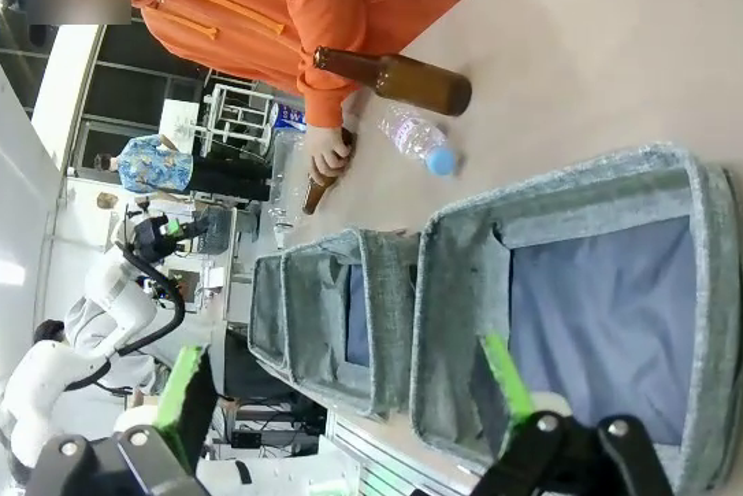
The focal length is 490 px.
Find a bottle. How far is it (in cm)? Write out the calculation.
Pixel: (407, 80)
Endpoints: (316, 52), (469, 100)
Size in the image = sqrt((469 - 316)**2 + (100 - 52)**2) = 160 px
True size ~ 19.1 cm
Distance from the camera = focal length * true size / size in the image = 490 * 19.1 / 160 = 58.5 cm
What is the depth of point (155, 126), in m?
5.743
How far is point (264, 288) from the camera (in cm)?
113.7
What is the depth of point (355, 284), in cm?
78.4
